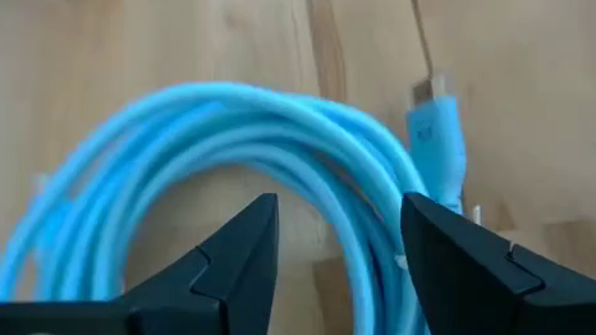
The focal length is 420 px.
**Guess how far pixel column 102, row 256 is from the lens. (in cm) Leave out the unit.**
15.9

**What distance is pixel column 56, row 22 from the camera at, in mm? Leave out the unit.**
206

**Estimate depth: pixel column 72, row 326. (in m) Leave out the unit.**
0.037

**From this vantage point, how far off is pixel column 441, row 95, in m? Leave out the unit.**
0.156

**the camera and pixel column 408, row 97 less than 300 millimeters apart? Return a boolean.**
True

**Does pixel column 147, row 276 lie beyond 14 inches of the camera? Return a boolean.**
False

